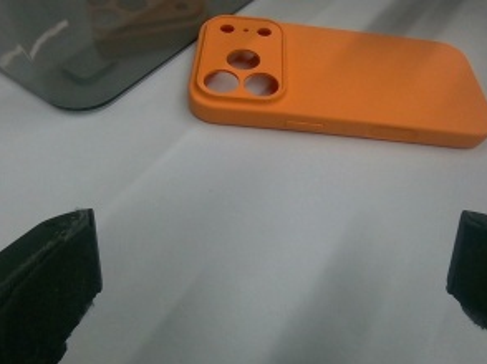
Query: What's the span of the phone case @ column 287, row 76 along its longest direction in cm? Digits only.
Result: 15
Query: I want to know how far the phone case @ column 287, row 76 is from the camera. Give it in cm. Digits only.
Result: 18
